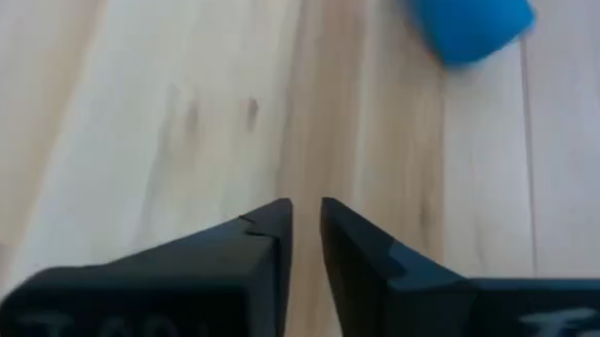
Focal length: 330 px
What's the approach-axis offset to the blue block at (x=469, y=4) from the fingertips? Approx. 72 millimeters
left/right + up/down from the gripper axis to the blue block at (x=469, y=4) 80 millimeters to the right, then 69 millimeters up
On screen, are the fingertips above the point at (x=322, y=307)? Yes
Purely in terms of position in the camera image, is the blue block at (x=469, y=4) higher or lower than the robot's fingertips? Higher
